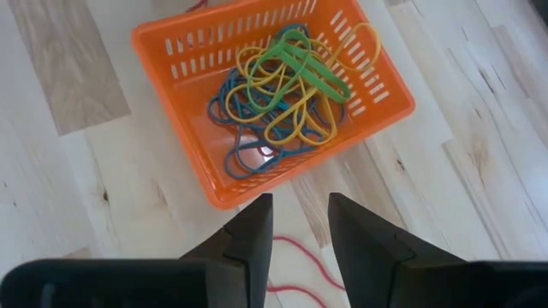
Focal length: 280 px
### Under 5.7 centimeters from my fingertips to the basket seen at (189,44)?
no

